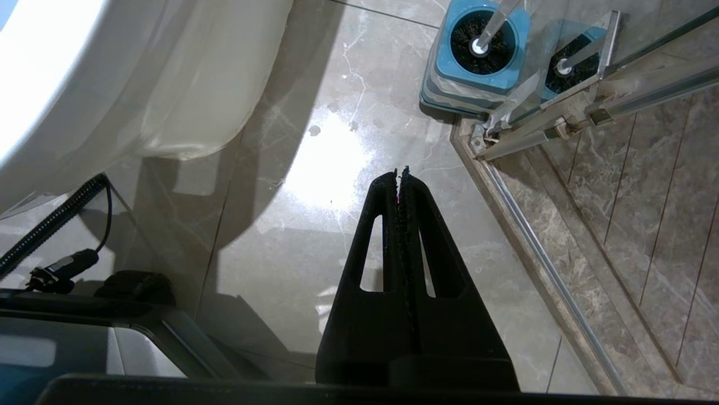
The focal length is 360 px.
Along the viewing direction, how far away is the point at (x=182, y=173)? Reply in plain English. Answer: 602 mm, roughly.
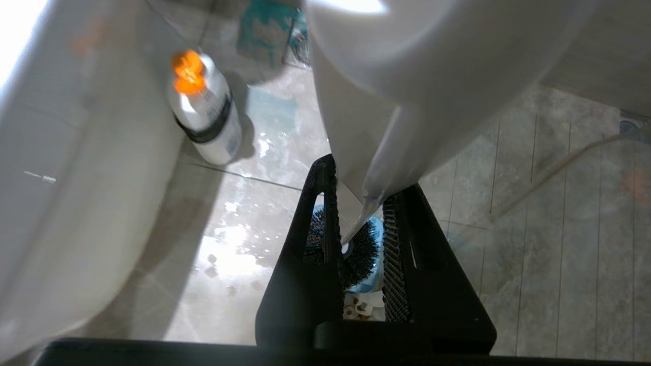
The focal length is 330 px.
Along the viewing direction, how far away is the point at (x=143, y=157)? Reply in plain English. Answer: 452 mm, roughly.
